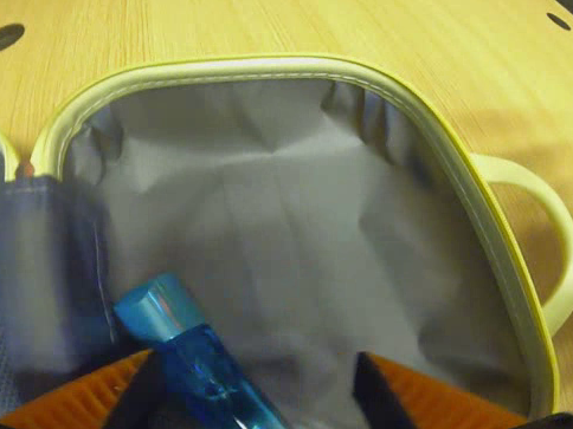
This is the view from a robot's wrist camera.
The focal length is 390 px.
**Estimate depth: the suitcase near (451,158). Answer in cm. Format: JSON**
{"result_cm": 19.8}

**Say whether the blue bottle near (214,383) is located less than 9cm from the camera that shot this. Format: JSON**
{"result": false}

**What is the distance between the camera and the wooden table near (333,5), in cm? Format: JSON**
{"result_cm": 37.0}

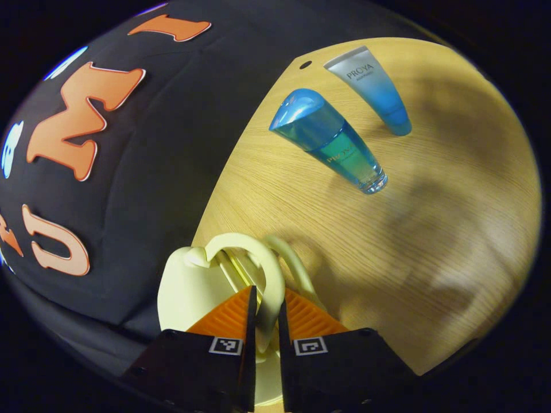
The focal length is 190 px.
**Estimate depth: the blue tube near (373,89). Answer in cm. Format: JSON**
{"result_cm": 12.0}

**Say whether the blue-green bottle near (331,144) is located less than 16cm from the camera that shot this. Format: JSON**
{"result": true}

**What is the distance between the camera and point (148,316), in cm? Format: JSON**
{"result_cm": 54.2}

